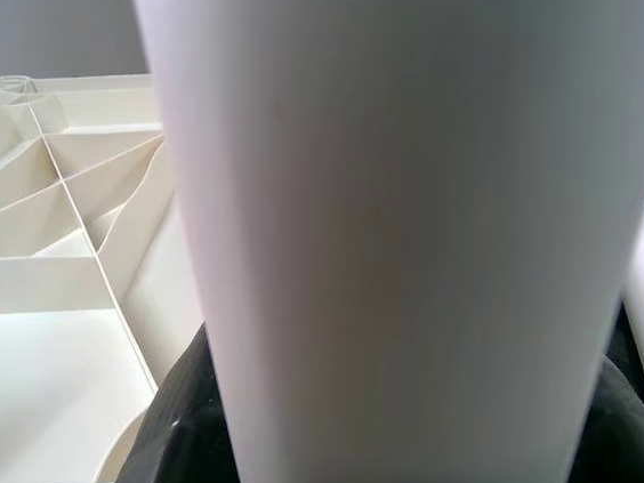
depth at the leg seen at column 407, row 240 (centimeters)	5
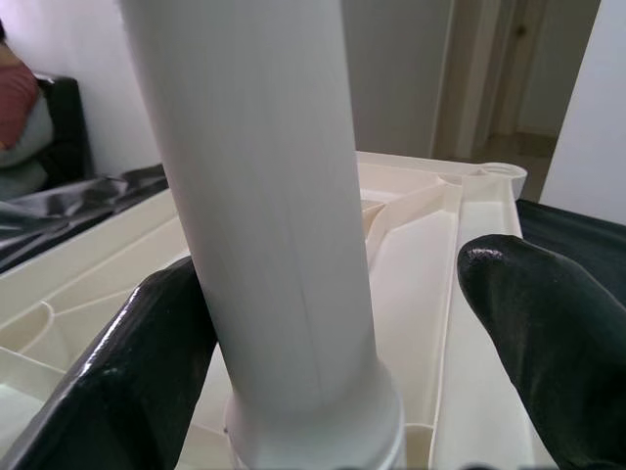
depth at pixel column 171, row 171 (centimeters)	7
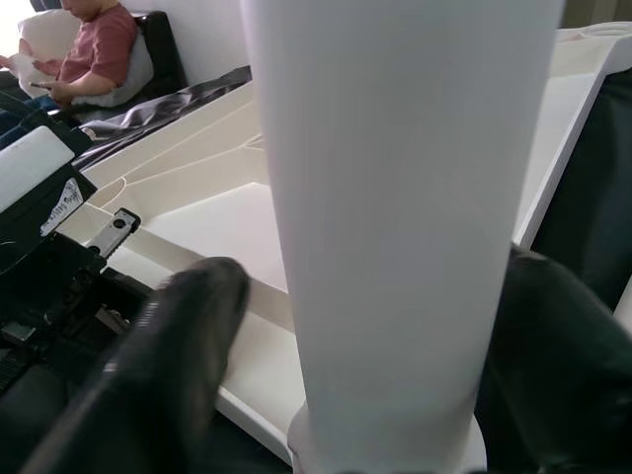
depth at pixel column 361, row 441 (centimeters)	8
